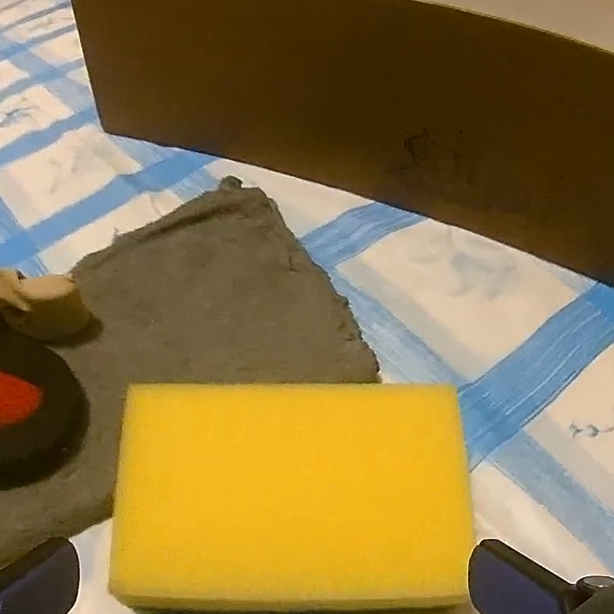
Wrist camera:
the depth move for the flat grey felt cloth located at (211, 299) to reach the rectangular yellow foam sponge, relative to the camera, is closer
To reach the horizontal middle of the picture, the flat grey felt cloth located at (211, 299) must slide right.
